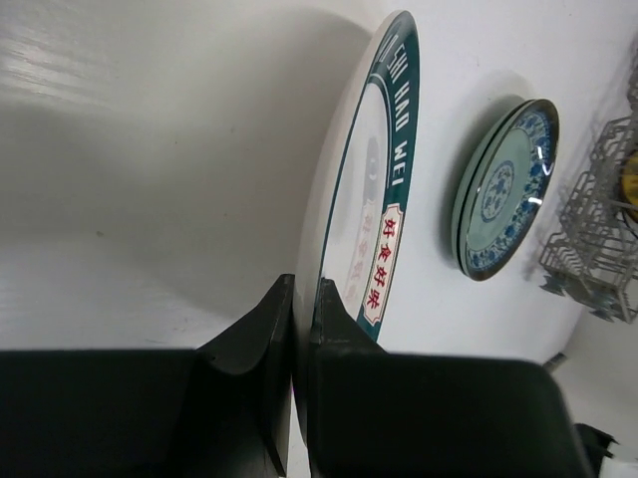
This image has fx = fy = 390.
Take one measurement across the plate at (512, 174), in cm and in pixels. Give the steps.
Actual span ≈ 14.6 cm
Opposite edges: (465, 273), (551, 102)
Apparent span = √((551 − 465)² + (273 − 102)²) = 191 px
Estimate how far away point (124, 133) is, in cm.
13.2
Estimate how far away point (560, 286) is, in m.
0.459
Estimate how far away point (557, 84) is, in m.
0.346
